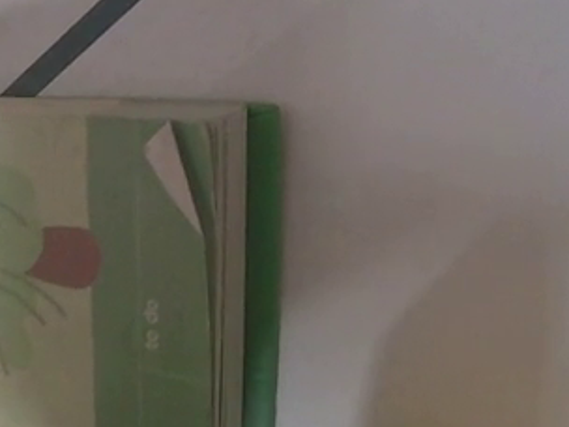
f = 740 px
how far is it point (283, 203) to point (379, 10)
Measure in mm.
Looks like 27 mm.
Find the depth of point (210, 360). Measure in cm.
Approximately 9.0 cm.
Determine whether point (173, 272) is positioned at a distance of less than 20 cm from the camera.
yep
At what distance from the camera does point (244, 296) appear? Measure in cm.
That's 10.3 cm.
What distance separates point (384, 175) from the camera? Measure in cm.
It's 9.7 cm away.
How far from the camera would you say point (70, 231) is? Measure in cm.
Point (70, 231) sits about 9.1 cm away.
